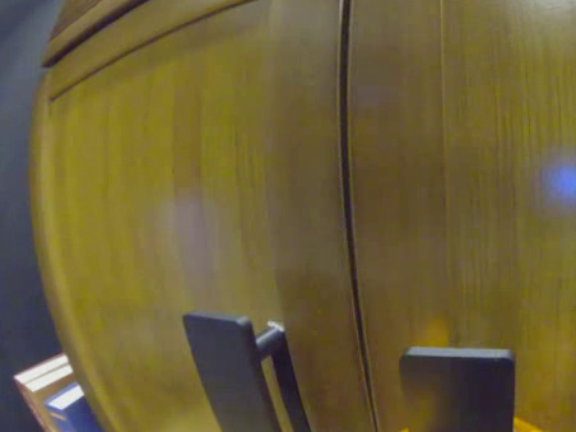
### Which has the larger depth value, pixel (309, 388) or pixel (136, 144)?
Pixel (136, 144).

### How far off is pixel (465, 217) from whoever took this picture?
12.0 cm.

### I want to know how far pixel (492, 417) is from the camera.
8.6 cm.

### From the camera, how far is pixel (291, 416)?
16.5 cm.

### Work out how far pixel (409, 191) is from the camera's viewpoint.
12.8 cm.

